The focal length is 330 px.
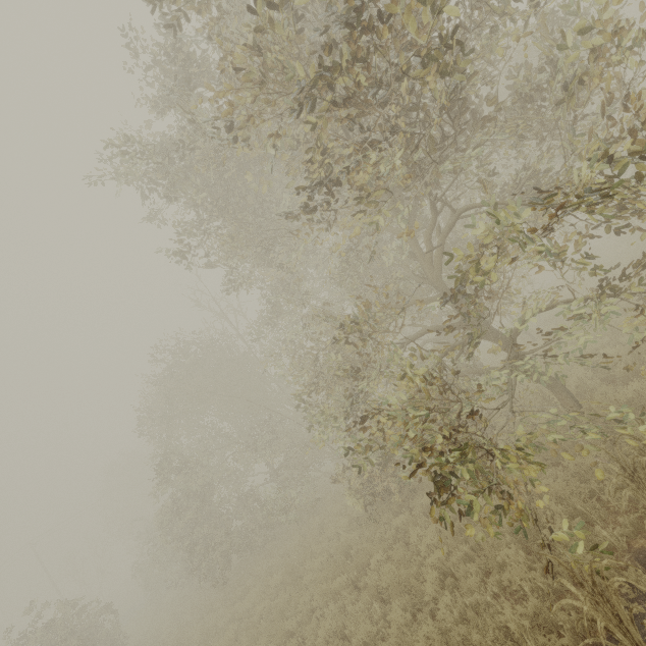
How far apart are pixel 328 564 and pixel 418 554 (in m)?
3.83

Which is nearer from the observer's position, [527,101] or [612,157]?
[612,157]

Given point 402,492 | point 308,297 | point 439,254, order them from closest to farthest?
1. point 439,254
2. point 402,492
3. point 308,297

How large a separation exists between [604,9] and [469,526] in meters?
6.33

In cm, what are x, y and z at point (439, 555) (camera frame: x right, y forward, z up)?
(264, 737, -528)

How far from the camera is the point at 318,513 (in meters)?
16.4

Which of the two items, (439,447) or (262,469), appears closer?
(439,447)

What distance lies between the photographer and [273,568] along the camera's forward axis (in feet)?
45.7

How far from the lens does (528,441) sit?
464cm

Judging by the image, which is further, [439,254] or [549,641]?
[439,254]

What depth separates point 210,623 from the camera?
13.4 meters

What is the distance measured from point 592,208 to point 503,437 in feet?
23.8

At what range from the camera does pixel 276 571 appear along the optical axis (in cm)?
1379

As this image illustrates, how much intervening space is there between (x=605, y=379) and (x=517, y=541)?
228 inches

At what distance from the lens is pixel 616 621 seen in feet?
12.7

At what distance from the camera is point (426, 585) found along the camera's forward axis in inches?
267

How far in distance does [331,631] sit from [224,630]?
7.21 meters

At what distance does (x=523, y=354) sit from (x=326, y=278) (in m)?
10.3

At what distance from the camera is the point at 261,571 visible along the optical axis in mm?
14798

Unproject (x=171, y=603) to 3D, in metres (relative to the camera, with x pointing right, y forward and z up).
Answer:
(-9.55, 20.48, -17.69)

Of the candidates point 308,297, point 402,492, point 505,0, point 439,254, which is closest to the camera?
point 505,0

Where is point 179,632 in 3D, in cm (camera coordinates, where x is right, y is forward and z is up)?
(-653, 1480, -1409)

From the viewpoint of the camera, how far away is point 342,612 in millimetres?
8476
